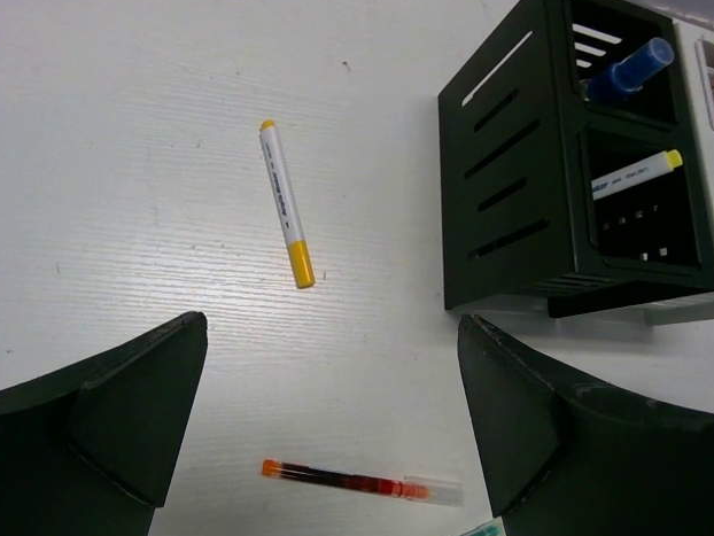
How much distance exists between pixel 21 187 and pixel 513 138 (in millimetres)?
307

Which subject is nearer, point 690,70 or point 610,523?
point 610,523

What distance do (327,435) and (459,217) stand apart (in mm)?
182

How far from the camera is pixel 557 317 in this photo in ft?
1.23

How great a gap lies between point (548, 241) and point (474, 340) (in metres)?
0.14

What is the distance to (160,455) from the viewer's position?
11.2 cm

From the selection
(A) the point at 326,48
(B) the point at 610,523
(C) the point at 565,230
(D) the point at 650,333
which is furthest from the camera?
(D) the point at 650,333

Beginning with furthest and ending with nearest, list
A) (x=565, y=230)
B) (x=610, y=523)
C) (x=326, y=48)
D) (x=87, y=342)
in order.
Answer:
(x=326, y=48), (x=87, y=342), (x=565, y=230), (x=610, y=523)

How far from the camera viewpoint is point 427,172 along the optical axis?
37.1 cm

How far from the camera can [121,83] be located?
30.3 centimetres

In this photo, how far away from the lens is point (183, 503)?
0.26 m

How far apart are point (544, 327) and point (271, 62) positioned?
305mm

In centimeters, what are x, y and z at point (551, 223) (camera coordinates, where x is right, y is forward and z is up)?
(10.6, 24.8, 2.4)

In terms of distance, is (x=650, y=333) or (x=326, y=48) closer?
(x=326, y=48)

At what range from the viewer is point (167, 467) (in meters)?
0.12

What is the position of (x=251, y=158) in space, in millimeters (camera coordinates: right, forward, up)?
(-75, 322, 78)

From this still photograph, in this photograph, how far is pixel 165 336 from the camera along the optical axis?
0.382 ft

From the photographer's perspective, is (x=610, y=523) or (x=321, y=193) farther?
(x=321, y=193)

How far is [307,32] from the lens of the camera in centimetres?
36.4

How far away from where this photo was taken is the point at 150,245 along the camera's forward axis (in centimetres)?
28.5

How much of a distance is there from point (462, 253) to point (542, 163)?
90mm

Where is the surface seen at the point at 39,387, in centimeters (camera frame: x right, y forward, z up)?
(-6.0, 8.2, -2.2)

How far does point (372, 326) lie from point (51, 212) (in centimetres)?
21.9
